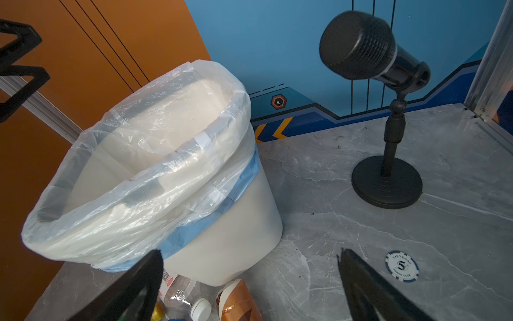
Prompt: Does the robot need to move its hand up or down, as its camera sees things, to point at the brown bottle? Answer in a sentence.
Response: It has to go down to point at the brown bottle.

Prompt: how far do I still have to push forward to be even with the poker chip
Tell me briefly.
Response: That'd be 0.112 metres.

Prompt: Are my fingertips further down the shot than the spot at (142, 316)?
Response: No.

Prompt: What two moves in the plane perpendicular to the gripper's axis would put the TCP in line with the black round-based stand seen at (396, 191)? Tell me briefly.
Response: Move 0.275 metres right and 0.118 metres down.

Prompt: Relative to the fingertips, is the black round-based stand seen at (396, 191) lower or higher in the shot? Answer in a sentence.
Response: In the shot, the black round-based stand seen at (396, 191) appears higher than the fingertips.

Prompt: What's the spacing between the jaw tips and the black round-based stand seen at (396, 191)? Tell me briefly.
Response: roughly 0.364 metres

